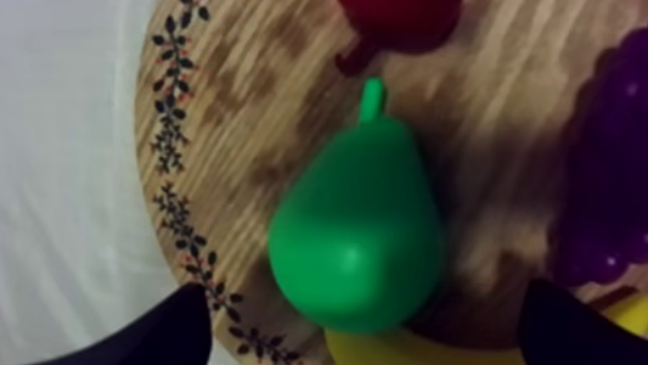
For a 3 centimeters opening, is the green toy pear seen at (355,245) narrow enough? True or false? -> false
